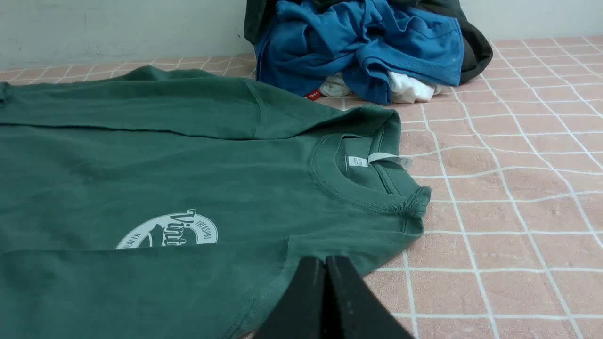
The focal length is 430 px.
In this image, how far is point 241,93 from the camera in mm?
539

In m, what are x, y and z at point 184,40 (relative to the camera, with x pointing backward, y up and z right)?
(-0.744, 0.238, -0.218)

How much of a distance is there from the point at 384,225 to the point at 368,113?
15.5cm

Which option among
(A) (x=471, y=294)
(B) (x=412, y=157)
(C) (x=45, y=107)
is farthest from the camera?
(C) (x=45, y=107)

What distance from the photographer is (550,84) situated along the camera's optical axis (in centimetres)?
54.3

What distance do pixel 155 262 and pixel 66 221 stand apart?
0.115 metres

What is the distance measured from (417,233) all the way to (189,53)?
1.914 ft

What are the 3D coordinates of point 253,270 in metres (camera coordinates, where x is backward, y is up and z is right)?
(-0.316, -0.069, -0.042)

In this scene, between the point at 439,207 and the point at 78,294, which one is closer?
the point at 78,294

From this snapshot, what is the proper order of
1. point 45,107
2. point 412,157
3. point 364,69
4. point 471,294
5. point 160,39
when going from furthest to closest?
point 160,39
point 45,107
point 364,69
point 412,157
point 471,294

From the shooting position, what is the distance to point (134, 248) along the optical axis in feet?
1.122

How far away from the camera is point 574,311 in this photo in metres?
0.270

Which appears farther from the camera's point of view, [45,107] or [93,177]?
[45,107]

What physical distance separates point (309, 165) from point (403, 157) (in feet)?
0.304

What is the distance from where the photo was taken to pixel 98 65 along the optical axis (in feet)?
2.487

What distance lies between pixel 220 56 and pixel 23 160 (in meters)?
0.366

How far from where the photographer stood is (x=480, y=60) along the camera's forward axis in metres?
0.566

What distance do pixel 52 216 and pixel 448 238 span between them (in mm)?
346

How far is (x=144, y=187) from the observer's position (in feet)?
1.368

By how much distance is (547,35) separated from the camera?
0.696 m

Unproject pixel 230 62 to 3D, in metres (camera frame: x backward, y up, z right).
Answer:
(-0.710, 0.190, -0.132)

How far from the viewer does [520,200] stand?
36.2 centimetres

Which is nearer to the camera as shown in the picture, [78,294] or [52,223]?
[78,294]
